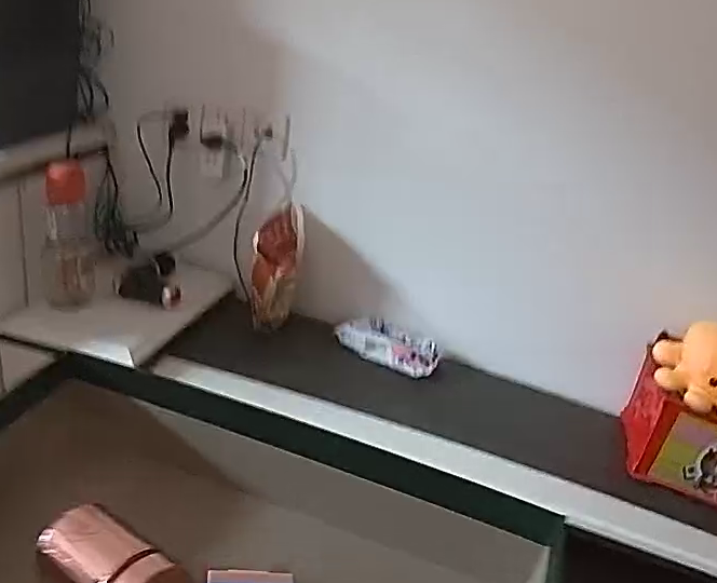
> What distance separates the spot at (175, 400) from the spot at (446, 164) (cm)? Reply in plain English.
The Euclidean distance from the spot at (175, 400) to the spot at (446, 164) measures 91.4 centimetres.
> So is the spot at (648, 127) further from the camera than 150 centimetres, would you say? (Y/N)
N
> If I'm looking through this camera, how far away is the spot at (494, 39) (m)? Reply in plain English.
The spot at (494, 39) has a depth from the camera of 1.075 metres.
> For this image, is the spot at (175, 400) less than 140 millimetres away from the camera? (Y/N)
N
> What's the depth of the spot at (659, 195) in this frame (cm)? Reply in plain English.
The distance from the camera to the spot at (659, 195) is 108.1 centimetres.
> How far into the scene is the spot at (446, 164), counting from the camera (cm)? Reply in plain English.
The distance from the camera to the spot at (446, 164) is 116.5 centimetres.
